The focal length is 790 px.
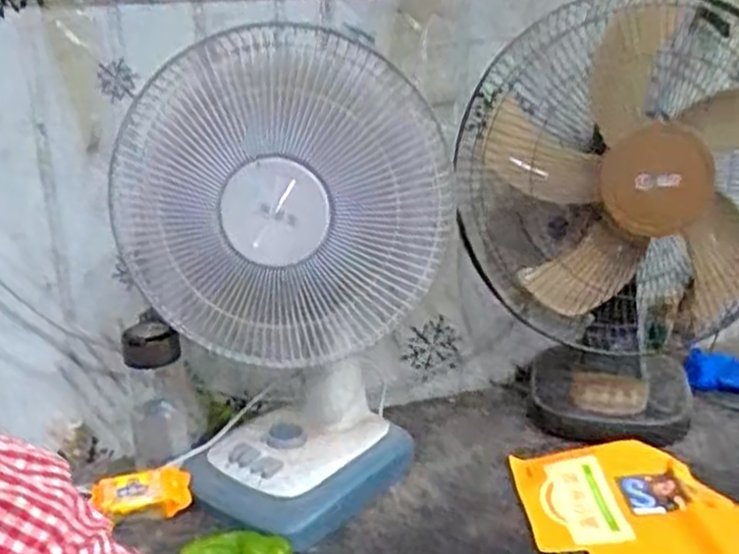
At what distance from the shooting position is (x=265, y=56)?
83.4 cm

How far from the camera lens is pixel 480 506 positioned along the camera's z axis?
85.6cm

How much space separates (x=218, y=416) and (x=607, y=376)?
483mm

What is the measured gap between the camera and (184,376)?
96.5 cm

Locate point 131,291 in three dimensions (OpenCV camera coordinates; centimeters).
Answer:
(-27.5, 1.7, 90.4)

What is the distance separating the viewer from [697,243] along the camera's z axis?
87.9 centimetres

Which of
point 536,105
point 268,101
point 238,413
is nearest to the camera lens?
point 268,101

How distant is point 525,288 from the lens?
0.91 m

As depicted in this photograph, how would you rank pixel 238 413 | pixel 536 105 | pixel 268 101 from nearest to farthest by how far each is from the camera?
pixel 268 101 < pixel 536 105 < pixel 238 413

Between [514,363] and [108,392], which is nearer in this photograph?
[108,392]

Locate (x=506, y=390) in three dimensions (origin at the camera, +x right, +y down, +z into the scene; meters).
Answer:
(0.186, 0.155, 1.074)

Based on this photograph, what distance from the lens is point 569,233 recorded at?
3.062ft

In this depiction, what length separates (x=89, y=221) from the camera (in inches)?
34.13

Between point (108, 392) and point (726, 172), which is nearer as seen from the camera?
point (726, 172)

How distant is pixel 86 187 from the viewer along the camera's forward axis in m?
0.85

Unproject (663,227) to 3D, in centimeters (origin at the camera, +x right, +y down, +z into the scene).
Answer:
(32.5, -5.4, 87.6)

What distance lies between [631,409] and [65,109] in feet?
2.34

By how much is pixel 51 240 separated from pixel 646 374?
0.71 m

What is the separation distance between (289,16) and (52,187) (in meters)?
0.32

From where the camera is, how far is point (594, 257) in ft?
2.76

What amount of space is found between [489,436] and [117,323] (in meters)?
0.47

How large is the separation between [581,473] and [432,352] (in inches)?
11.07

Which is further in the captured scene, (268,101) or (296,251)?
(268,101)
